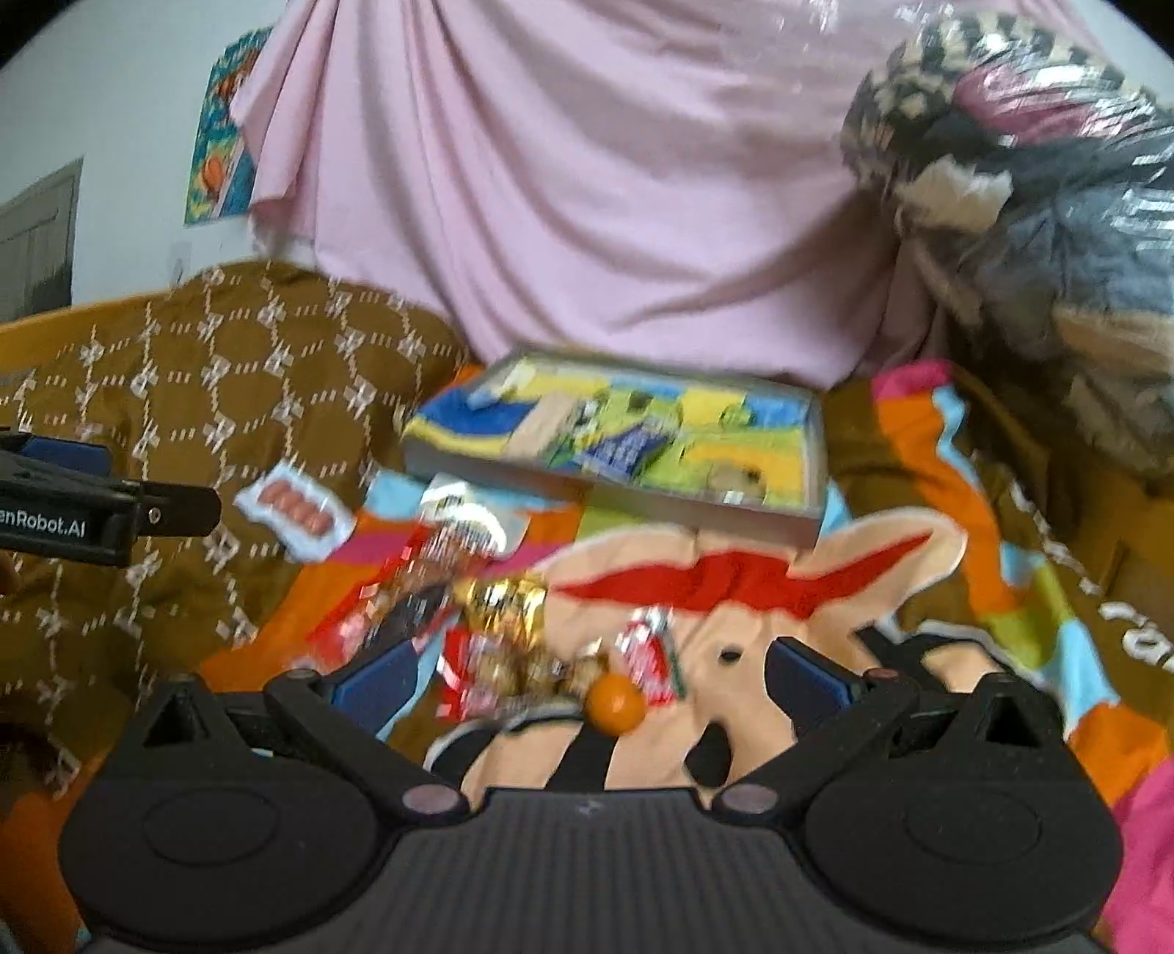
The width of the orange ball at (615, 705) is 3.6 cm.
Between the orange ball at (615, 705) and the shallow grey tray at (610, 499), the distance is 16.5 cm.
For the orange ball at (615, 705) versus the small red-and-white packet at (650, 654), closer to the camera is the orange ball.
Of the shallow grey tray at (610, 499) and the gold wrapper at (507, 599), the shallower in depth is the gold wrapper.
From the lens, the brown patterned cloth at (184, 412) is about 38.5 cm away.
